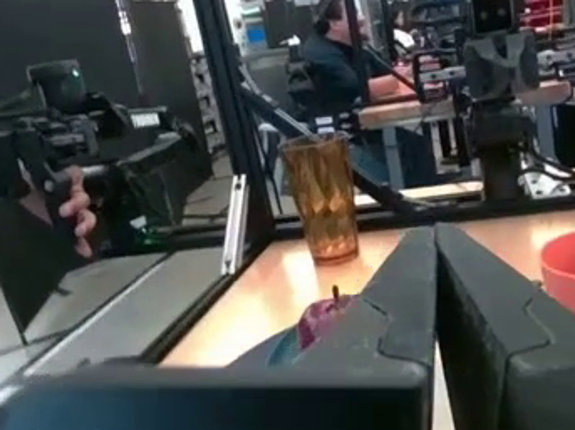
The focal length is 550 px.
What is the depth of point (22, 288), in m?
2.836
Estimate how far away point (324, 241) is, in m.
0.693
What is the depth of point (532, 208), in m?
0.737
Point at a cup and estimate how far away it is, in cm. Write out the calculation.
Pixel: (314, 156)
Edge pixels: (296, 202), (353, 195)
Size in pixels = √((353 − 296)² + (202 − 195)²) = 57 px
Physical size ≈ 7.1 cm
Depth = focal length × physical size / size in pixels = 550 × 7.1 / 57 = 68.5 cm
